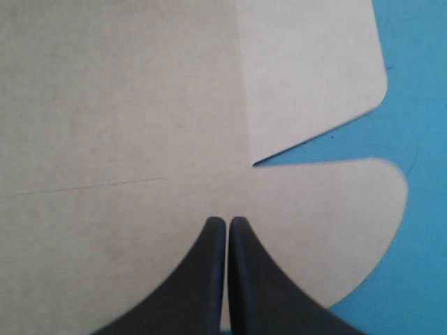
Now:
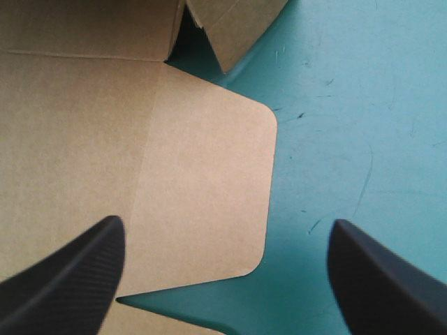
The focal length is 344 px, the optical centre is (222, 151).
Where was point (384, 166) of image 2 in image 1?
[429, 165]
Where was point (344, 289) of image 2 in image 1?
on the gripper
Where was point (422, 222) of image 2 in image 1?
out of view
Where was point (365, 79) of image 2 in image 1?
[429, 72]
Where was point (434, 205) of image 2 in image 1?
out of view
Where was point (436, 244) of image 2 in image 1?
out of view
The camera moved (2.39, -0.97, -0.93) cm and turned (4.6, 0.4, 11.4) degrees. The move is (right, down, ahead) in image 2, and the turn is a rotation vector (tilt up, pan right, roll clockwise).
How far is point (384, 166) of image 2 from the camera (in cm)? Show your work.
Match in image 1: (429, 165)
Lens distortion: small
Without the rotation = (429, 165) rotated by (-4.6, -0.4, -11.4) degrees = (428, 152)
Parallax in x = 428 - 384 = 44 px
Pixels from centre = 428 - 222 = 206 px
Depth = (focal length * move right - pixels from centre * move ahead) / parallax = (344 * 2.39 - 206 * (-0.93)) / 44 = (822.16 - (-191.58)) / 44 = 1013.74 / 44 = 23.0 cm
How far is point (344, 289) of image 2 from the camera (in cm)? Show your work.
Match in image 1: it moves with the camera, so can't triangulate
Estimated depth ~ 11.0 cm
